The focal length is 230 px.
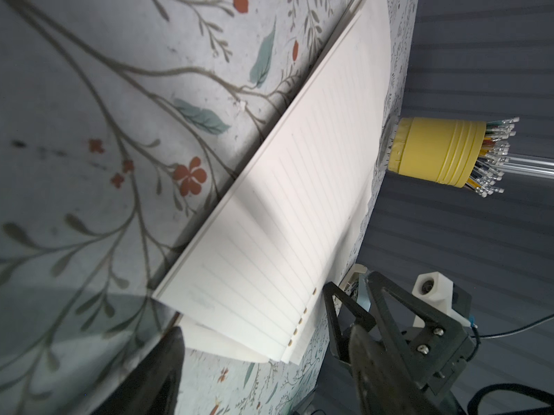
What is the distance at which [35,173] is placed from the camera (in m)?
0.051

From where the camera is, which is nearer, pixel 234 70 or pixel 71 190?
pixel 71 190

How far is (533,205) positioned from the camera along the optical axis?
64.1 cm

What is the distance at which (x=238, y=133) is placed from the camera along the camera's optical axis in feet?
0.356

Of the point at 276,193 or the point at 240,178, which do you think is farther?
the point at 276,193

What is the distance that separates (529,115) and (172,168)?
828 mm

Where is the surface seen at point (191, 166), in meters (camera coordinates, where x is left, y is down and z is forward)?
(0.034, -0.015, 0.090)

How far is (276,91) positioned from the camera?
12.5 cm

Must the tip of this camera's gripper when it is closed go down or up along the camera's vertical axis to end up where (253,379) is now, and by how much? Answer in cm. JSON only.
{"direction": "down", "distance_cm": 9.1}

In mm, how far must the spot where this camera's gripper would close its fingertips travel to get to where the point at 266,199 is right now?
65

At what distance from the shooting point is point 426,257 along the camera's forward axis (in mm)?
666

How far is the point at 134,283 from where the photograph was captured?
0.265 feet

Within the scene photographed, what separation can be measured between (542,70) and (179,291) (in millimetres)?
763

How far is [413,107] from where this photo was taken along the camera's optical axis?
68.9cm

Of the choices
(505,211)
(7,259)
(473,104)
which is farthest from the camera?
(505,211)

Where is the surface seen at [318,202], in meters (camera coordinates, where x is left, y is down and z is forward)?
(-0.032, -0.004, 0.184)

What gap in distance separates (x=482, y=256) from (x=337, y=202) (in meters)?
0.633

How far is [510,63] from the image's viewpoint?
0.509 m

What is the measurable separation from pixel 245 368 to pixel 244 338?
55 mm

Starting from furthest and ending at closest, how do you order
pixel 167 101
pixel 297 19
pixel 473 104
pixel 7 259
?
pixel 473 104 > pixel 297 19 > pixel 167 101 > pixel 7 259

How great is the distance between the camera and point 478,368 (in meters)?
0.544

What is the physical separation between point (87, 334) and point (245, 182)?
80 millimetres

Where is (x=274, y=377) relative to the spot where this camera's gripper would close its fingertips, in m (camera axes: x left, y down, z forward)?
(0.000, 0.126, 0.162)

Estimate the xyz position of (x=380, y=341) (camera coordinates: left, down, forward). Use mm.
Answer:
(-94, 116, 220)

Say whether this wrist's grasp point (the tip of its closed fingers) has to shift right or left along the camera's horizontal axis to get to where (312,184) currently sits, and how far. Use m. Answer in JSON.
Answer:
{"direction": "right", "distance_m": 0.029}

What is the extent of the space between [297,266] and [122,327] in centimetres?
12.2

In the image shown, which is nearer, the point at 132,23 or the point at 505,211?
the point at 132,23
